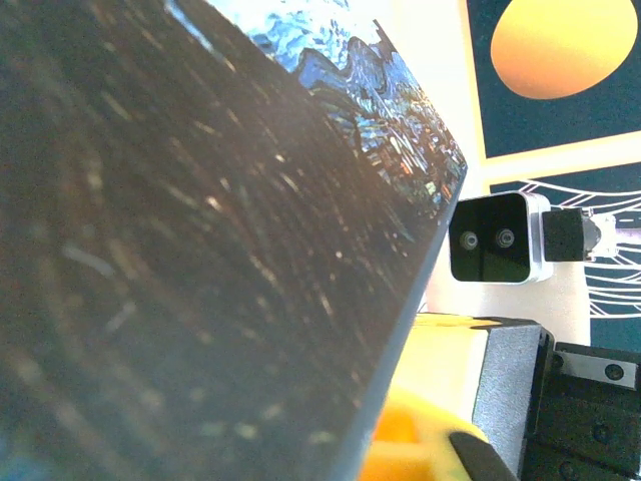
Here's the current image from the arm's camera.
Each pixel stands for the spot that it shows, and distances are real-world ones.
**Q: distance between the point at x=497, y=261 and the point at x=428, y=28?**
I'd say 575 mm.

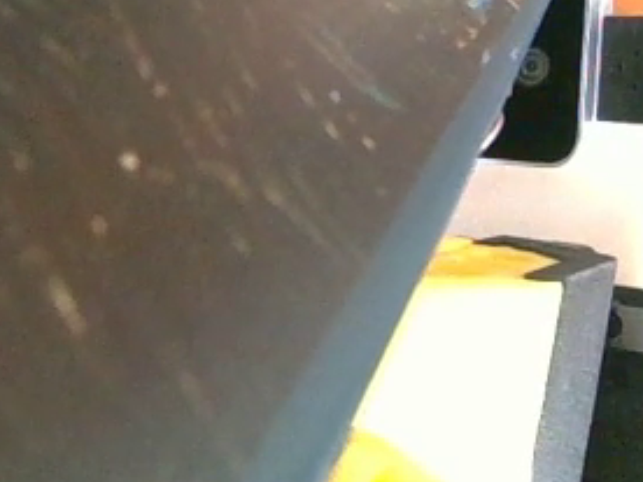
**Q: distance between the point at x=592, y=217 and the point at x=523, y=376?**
I'd say 80 mm.

